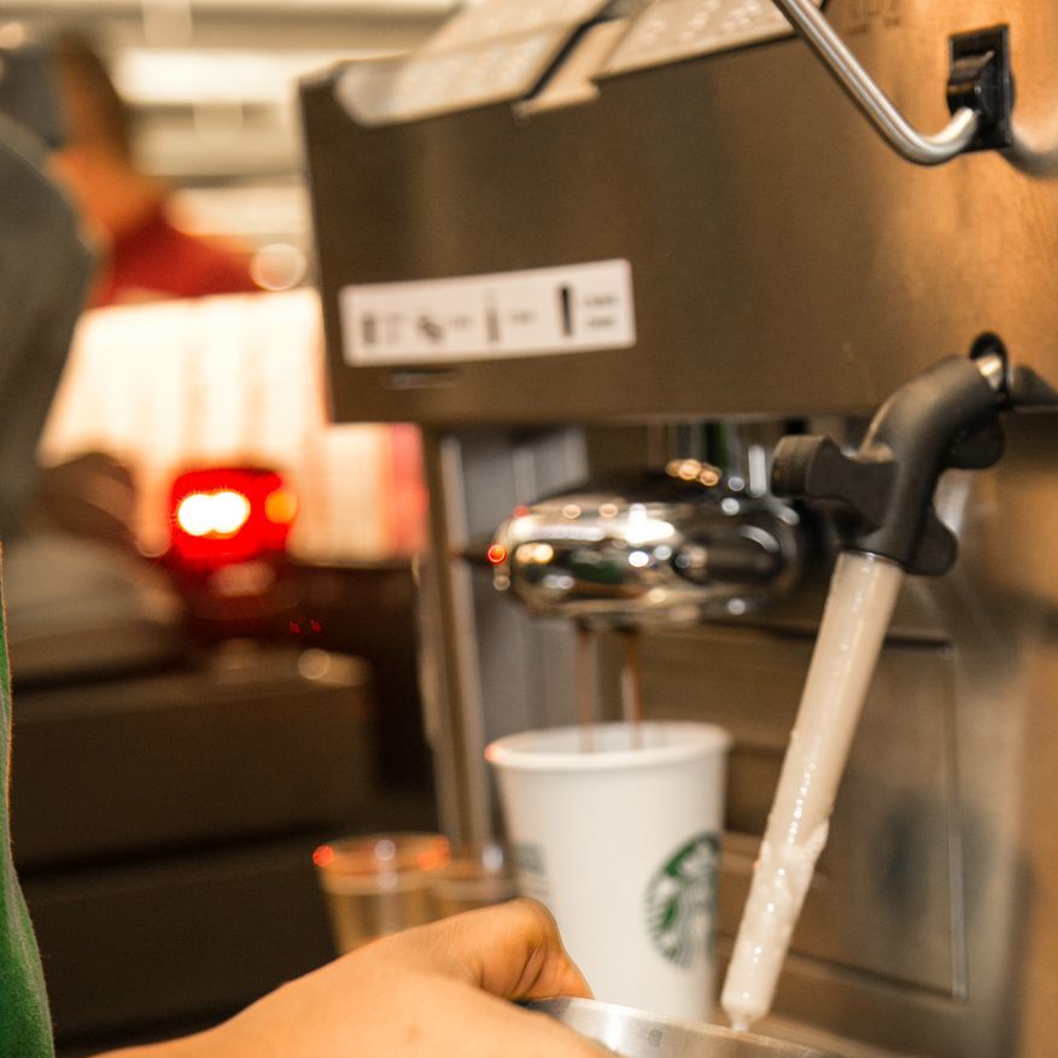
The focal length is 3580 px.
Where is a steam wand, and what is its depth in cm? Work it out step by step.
Location: (857, 623)
Edges: (734, 1022), (936, 364)
Span in pixels = √((936 − 734)² + (1022 − 364)²) = 688 px
Real span ≈ 20.9 cm
Distance = focal length × real span / span in pixels = 3580 × 20.9 / 688 = 108.8 cm
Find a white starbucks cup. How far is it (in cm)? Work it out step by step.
Location: (624, 852)
Edges: (580, 725), (678, 1016)
Span in pixels = √((678 − 580)² + (1016 − 725)²) = 307 px
Real span ≈ 10.5 cm
Distance = focal length × real span / span in pixels = 3580 × 10.5 / 307 = 122.4 cm
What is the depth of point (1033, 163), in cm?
103.4
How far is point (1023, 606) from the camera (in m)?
1.191
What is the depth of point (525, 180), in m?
1.268
